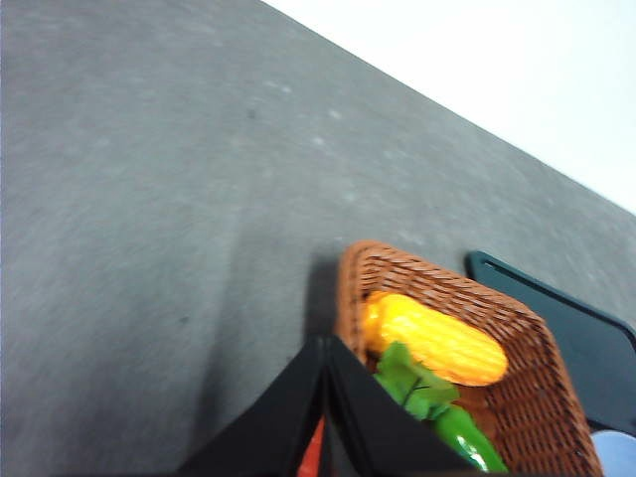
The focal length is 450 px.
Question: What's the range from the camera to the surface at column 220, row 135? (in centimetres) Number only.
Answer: 42.1

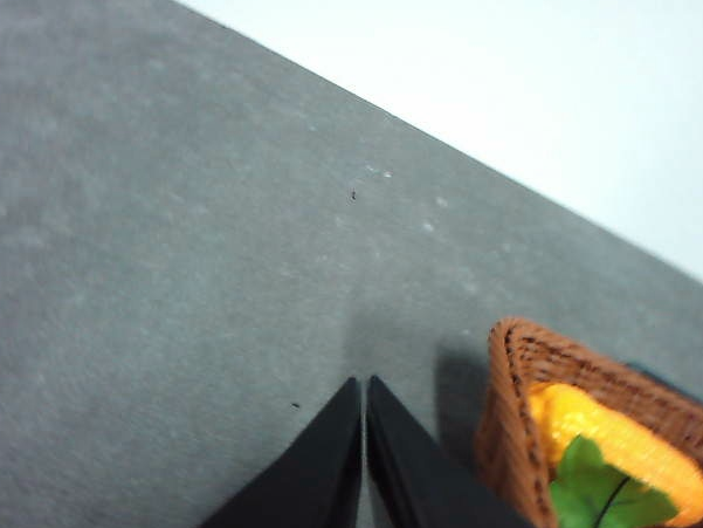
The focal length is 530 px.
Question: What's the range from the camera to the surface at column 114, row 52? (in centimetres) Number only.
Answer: 48.1

